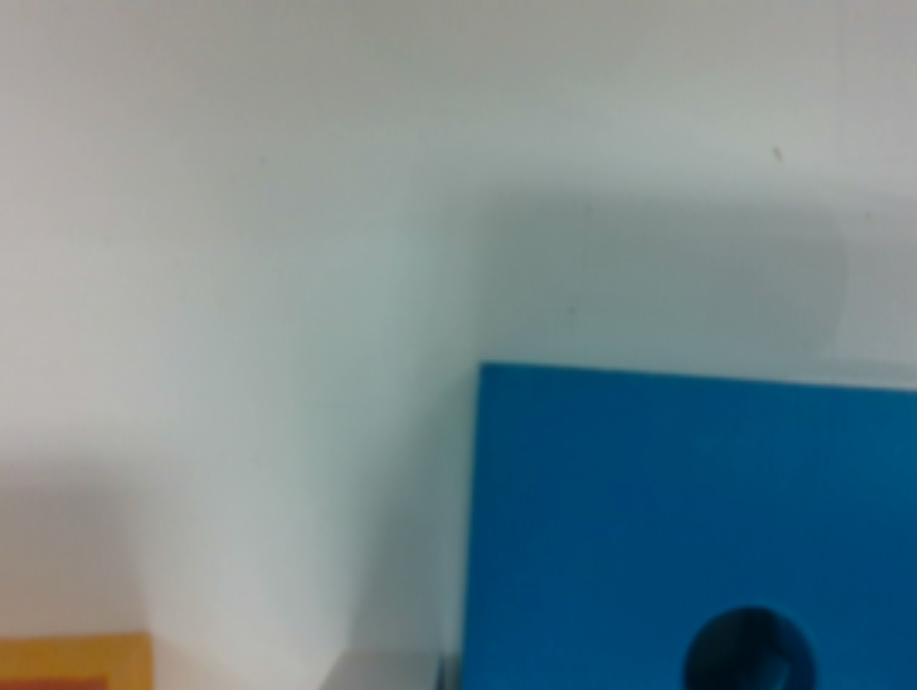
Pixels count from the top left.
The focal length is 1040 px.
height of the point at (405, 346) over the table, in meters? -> The point at (405, 346) is 0.000 metres above the table.
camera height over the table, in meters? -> The camera is 0.151 metres above the table.
